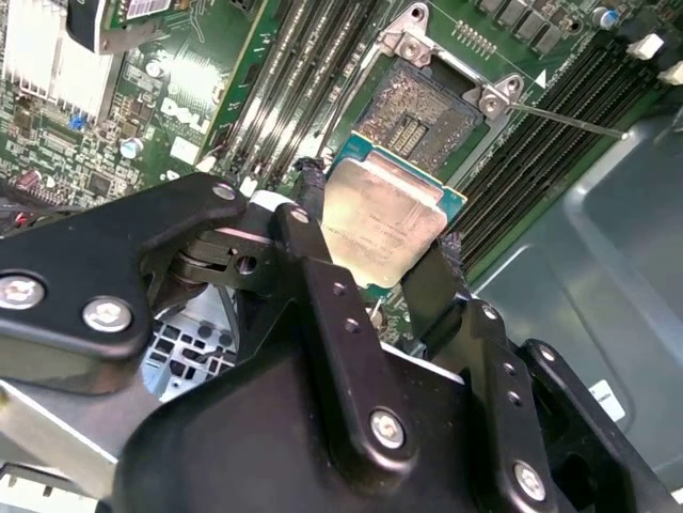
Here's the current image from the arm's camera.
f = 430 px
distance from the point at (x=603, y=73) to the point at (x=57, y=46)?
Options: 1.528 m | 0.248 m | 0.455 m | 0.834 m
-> 0.248 m
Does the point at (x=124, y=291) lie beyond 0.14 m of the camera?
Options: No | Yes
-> No
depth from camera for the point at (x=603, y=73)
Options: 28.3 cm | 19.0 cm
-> 19.0 cm
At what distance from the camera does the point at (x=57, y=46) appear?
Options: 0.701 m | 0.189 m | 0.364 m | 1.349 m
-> 0.189 m
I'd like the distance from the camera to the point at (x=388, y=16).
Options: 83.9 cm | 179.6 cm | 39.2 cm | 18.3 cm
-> 18.3 cm
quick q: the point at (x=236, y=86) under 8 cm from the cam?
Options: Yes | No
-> No
